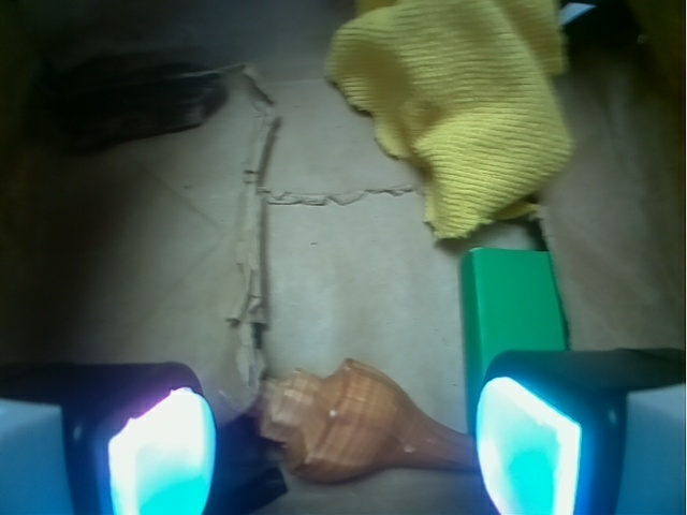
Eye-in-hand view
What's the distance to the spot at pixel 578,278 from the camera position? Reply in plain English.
11.8 cm, roughly.
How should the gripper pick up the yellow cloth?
It should pinch a raised fold of the cloth and lift it slowly so that it does not drag other items along.
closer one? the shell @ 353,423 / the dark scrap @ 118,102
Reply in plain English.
The shell is in front.
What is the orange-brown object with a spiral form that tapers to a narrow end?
It is a seashell.
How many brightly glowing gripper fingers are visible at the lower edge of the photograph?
Two gripper fingers.
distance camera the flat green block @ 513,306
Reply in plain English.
11.4 cm or so.
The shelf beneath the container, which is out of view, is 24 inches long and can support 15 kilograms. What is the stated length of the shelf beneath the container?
The shelf is stated to be 24 inches long.
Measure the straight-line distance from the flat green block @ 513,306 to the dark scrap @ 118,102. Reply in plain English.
About 16.8 cm, straight-line.
